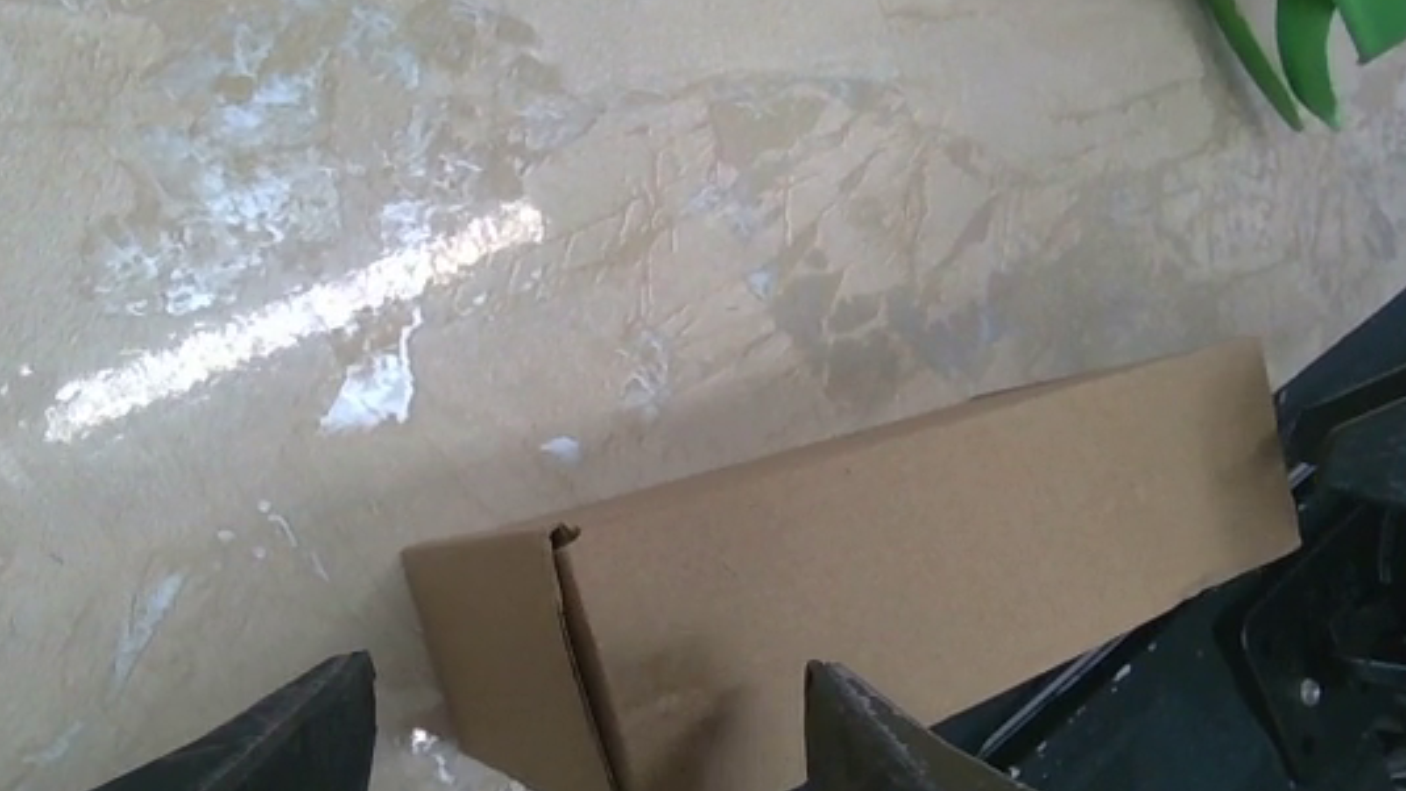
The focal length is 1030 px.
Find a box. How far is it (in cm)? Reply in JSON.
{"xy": [621, 642], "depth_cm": 15.7}
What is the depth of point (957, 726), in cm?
30.8
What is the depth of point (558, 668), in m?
0.165
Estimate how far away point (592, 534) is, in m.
0.156
